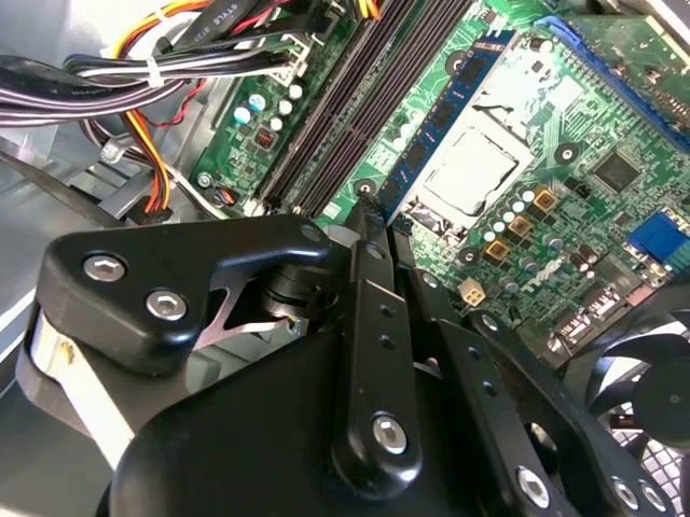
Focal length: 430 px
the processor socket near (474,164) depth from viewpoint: 21.6 cm.
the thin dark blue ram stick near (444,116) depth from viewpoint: 16.0 cm.
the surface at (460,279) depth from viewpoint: 25.8 cm.
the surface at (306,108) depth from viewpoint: 20.0 cm.
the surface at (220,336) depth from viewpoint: 9.9 cm.
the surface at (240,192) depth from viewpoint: 22.9 cm.
